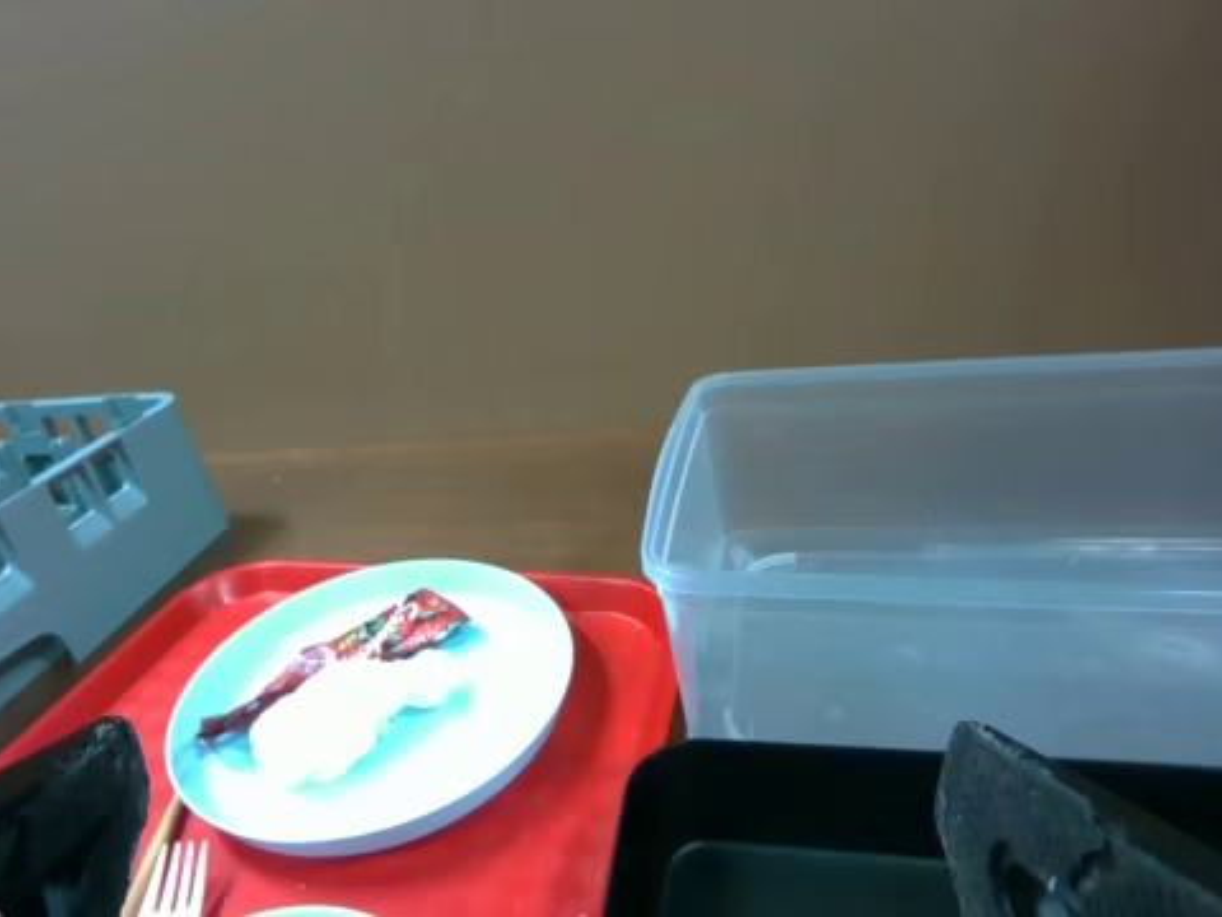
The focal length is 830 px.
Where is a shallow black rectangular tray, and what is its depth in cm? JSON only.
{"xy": [767, 829], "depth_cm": 28.9}
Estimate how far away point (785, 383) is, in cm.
40.4
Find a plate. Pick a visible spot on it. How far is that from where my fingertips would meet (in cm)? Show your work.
Where the fingertips would meet: pixel (539, 760), depth: about 9.5 cm
Plate: pixel (451, 752), depth: about 34.5 cm
Ahead = object depth - fingertip depth = 34.5 - 9.5 = 25.0 cm
Right of the fingertips: about -3.7 cm
Down from the fingertips: about 8.9 cm
Total distance = sqrt(ahead^2 + right^2 + down^2) = sqrt(25.0^2 + (-3.7)^2 + 8.9^2) = 26.8 cm
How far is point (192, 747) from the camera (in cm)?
36.3
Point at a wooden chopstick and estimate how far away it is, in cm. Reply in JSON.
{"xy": [174, 811], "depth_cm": 34.3}
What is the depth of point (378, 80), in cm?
56.5
